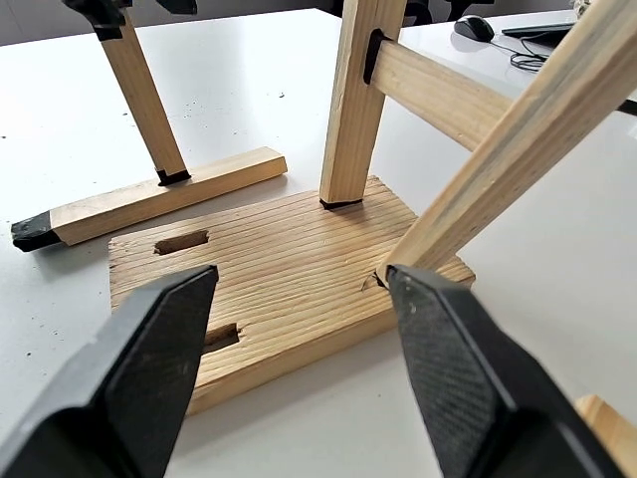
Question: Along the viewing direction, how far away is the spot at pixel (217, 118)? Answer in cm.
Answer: Around 39.3 cm.

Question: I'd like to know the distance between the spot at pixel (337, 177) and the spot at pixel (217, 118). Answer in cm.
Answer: Estimated: 24.5 cm.

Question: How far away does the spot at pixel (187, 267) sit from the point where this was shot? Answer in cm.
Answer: The spot at pixel (187, 267) sits about 20.9 cm away.

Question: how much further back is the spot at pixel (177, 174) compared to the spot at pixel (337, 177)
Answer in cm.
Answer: 3.7 cm more distance.

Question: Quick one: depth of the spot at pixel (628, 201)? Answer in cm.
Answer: About 30.4 cm.

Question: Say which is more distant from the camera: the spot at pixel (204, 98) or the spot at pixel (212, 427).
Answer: I think the spot at pixel (204, 98).

